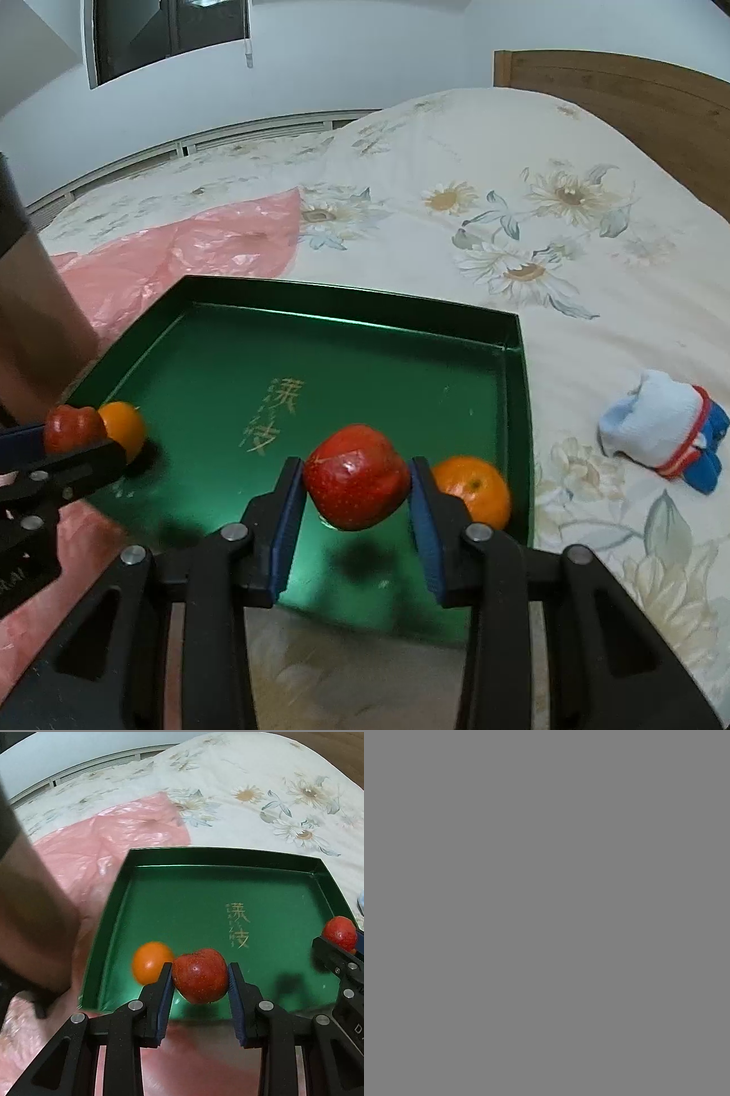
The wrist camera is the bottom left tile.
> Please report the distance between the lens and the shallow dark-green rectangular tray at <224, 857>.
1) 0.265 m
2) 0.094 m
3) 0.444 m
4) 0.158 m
1) 0.265 m
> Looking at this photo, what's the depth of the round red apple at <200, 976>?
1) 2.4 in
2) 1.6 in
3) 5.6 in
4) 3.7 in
4) 3.7 in
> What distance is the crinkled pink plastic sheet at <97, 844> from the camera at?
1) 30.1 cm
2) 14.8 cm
1) 30.1 cm
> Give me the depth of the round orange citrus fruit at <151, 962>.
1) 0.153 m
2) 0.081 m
1) 0.153 m
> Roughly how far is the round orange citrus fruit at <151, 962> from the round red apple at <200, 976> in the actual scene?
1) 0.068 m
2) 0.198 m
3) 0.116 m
1) 0.068 m
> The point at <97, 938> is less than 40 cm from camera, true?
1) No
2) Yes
2) Yes
